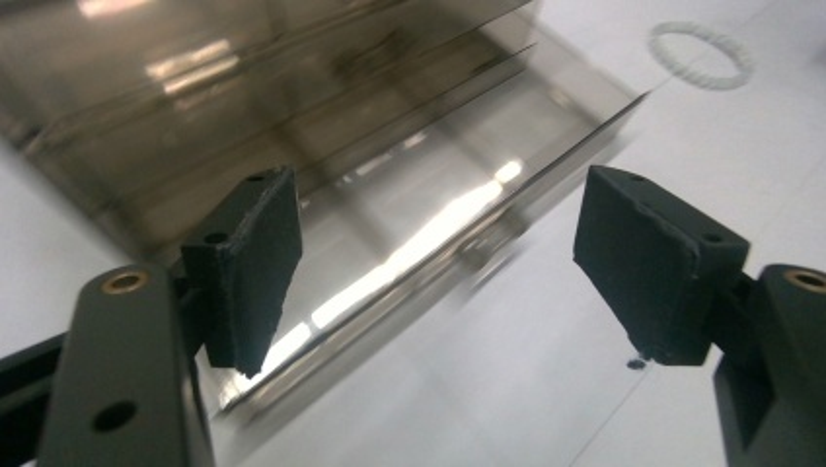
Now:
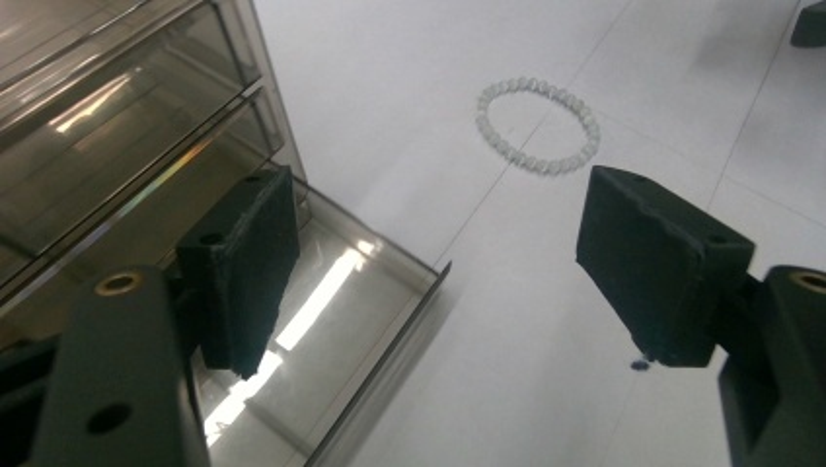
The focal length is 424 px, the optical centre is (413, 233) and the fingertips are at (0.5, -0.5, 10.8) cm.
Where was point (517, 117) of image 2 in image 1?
[682, 48]
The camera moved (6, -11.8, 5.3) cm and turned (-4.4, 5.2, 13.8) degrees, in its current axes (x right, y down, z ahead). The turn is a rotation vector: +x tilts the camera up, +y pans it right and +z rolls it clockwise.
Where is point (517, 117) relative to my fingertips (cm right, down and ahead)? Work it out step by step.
Same point in image 1: (682, 48)
Lens distortion: small
With the camera's turn undone = (682, 48) rotated by (4.4, -5.2, -13.8) degrees = (587, -37)
Shift in y = -37 - 117 = -154 px
Pixels from centre = -37 - 233 = -270 px
Depth = (focal length × move down - pixels from centre × move ahead) / shift = (424 × (-11.8) - (-270) × 5.3) / (-154) = (-5003.2 - (-1431)) / (-154) = -3572.2 / (-154) = 23.2 cm
Right of the camera = (x - centre x) × depth / focal length = (517 - 413) × 23.2 / 424 = 5.7 cm
Down from the camera = (y - centre y) × depth / focal length = (117 - 233) × 23.2 / 424 = -6.3 cm
From the fingertips = (right, down, depth) - fingertips = (5.7, -6.3, 23.2) - (0.5, -0.5, 10.8) = (5.2, -5.8, 12.4) cm
If I closed now, would that point be between the fingertips? no
